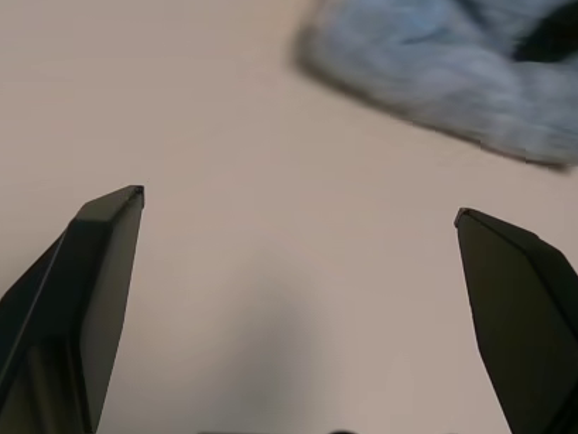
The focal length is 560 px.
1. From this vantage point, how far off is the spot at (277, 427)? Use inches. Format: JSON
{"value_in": 7.5}
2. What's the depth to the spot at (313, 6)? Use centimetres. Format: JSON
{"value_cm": 29.7}
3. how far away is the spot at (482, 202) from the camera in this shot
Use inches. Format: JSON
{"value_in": 10.2}
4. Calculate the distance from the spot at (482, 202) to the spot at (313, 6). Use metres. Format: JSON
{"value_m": 0.135}
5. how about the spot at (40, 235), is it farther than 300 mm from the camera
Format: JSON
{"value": false}
